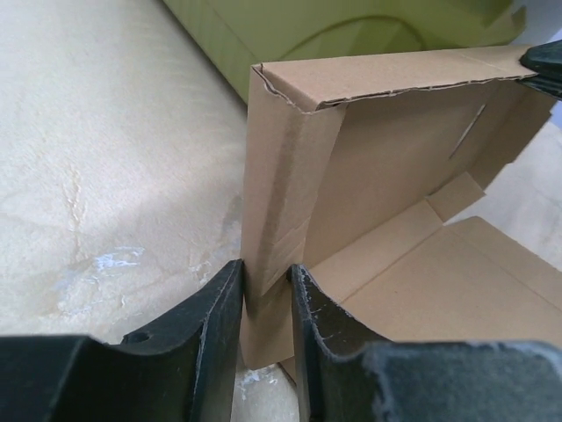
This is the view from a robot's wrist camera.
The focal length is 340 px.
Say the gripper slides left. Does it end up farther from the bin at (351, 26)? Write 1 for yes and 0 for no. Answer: 1
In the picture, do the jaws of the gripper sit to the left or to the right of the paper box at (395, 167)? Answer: Left
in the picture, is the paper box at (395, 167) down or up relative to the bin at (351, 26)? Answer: Down
